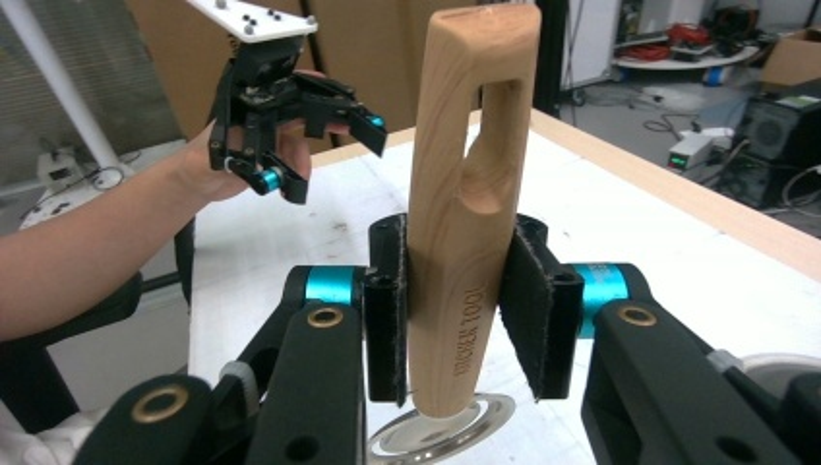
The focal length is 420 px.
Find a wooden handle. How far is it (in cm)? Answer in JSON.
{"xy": [483, 37], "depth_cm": 6.5}
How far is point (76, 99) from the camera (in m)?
2.174
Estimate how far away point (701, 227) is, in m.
0.420
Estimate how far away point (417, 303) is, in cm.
9.7
